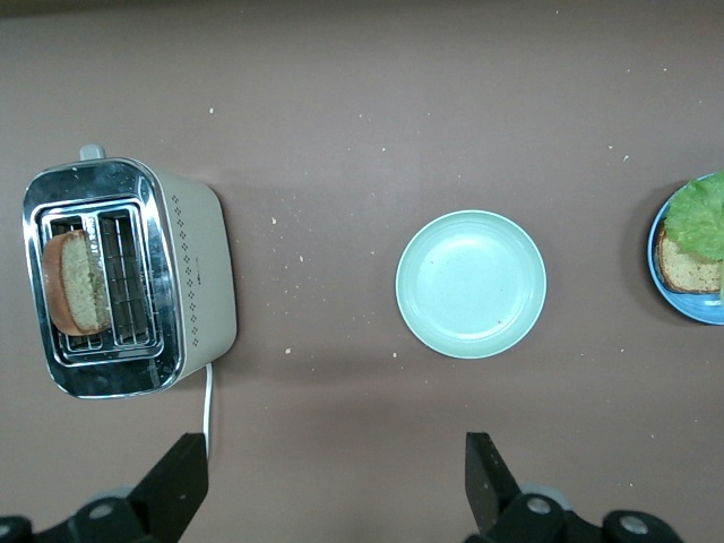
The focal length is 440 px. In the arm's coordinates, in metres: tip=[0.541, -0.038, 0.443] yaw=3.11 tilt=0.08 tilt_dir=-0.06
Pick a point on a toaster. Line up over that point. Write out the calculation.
Toaster: at (152, 223)
Where the gripper would land: (383, 292)
Gap right in the picture ≈ -0.224 m
Gap up in the picture ≈ 0.096 m
Picture right, in the arm's axes = (cos(yaw), sin(yaw)) = (cos(3.11), sin(3.11)) = (-1.000, 0.032)
Picture up, in the arm's axes = (-sin(yaw), cos(yaw)) = (-0.032, -1.000)
Move = gap right × picture right + gap up × picture up = -0.224 × (-1.000, 0.032) + 0.096 × (-0.032, -1.000) = (0.221, -0.103) m
Target = tip + move = (0.541, -0.038) + (0.221, -0.103) = (0.762, -0.141) m
Length of the move = √(0.221² + (-0.103)²) = 0.244 m
Lined up already (within 0.02 m)? 0.244 ≥ 0.02, so no
